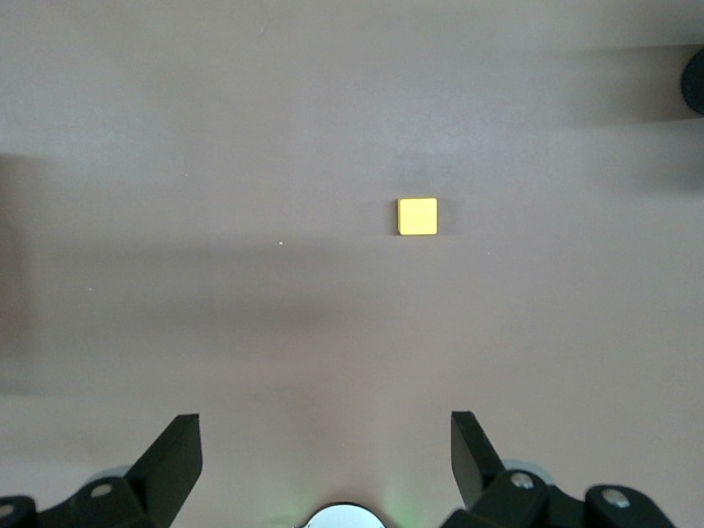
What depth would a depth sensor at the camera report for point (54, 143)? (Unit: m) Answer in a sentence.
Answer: Point (54, 143) sits 0.631 m from the camera.
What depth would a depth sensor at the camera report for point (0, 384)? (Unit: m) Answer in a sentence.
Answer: Point (0, 384) sits 0.709 m from the camera.
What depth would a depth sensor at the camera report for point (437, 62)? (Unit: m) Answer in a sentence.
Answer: Point (437, 62) sits 0.588 m from the camera.
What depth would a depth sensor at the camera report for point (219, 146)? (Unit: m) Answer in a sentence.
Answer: Point (219, 146) sits 0.622 m from the camera.
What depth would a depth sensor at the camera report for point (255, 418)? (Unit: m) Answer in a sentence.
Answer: Point (255, 418) sits 0.703 m from the camera.
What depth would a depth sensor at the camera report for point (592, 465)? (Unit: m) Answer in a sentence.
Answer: Point (592, 465) sits 0.694 m from the camera.
